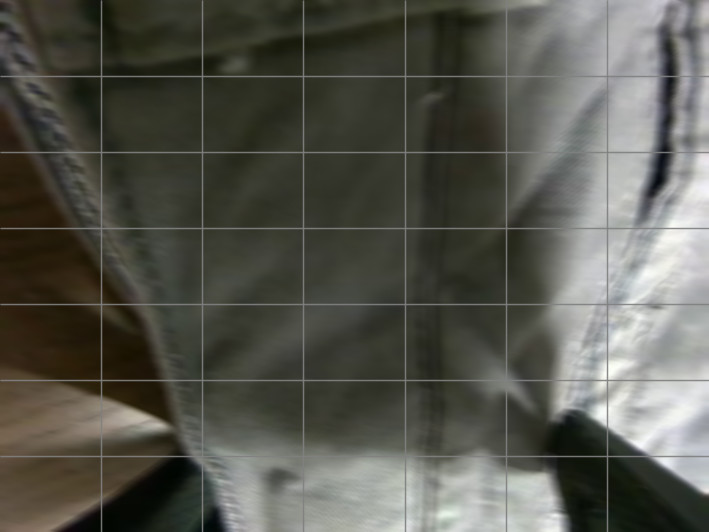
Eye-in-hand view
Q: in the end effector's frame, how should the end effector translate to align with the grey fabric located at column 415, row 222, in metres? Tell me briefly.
Shift 0.00 m to the right and 0.04 m up.
